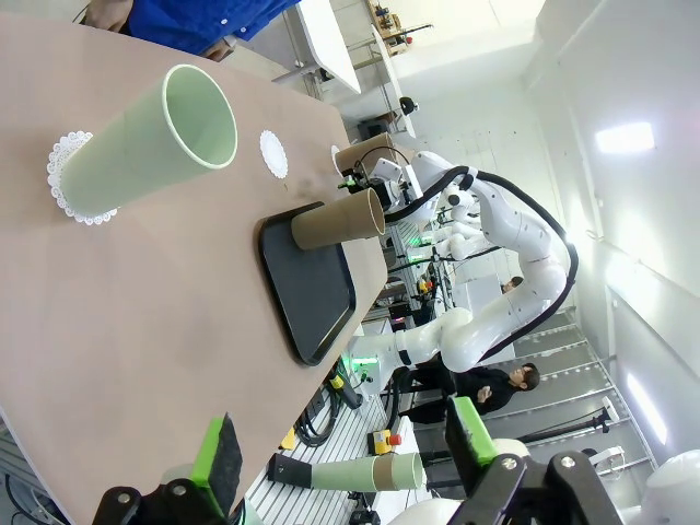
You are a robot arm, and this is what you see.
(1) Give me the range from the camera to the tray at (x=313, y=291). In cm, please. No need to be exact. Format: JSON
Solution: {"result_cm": 75}
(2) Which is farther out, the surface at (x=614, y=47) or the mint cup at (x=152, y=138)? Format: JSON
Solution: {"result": "surface at (x=614, y=47)"}
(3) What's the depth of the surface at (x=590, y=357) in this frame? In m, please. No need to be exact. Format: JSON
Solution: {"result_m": 3.82}
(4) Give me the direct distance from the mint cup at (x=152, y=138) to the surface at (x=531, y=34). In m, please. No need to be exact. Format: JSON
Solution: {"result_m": 4.88}
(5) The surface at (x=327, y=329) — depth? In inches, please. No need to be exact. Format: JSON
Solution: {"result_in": 30}
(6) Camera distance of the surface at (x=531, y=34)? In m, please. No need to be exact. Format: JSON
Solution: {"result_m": 3.64}
